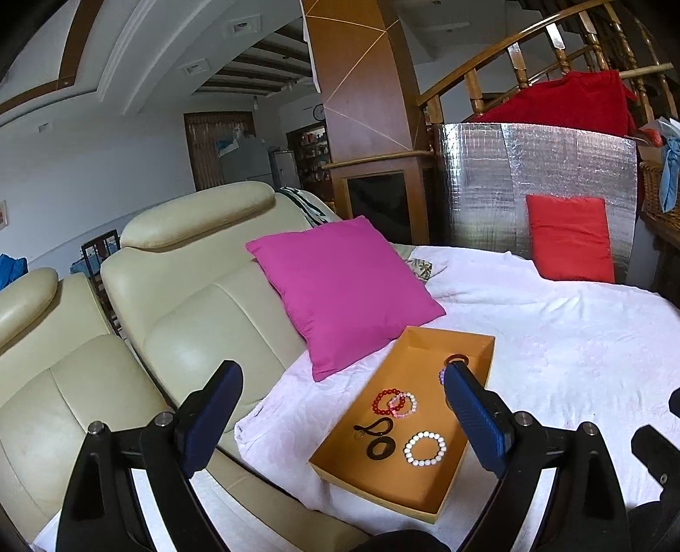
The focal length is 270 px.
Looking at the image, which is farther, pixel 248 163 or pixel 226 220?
pixel 248 163

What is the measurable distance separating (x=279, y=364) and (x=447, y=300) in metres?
0.519

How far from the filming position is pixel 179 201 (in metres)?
0.618

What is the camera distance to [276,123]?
4838 mm

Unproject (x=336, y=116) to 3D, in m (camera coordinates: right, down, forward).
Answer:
(-0.018, -0.707, 1.040)

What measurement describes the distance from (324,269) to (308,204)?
512 millimetres

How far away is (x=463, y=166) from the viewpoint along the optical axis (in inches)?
41.17

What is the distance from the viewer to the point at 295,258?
0.613 metres

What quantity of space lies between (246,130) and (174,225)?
4.716m

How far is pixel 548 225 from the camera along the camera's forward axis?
845 millimetres

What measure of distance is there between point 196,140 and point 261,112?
1591 mm

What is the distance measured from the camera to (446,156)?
42.03 inches

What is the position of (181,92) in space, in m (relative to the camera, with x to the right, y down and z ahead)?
(-2.261, -2.676, 2.681)

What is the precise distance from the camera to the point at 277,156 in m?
4.345

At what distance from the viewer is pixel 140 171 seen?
2.798 m

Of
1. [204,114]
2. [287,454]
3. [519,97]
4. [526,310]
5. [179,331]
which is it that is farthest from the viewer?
[204,114]

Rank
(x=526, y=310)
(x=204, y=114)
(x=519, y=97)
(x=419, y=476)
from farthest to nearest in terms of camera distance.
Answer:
(x=204, y=114) > (x=519, y=97) > (x=526, y=310) > (x=419, y=476)

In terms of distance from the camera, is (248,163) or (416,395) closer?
(416,395)

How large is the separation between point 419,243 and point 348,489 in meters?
0.991

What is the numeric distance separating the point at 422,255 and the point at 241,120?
4836mm

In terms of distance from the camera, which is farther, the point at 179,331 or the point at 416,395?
the point at 179,331

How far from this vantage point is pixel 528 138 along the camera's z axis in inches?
32.14

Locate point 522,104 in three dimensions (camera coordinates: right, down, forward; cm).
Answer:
(78.0, -75.4, 78.1)
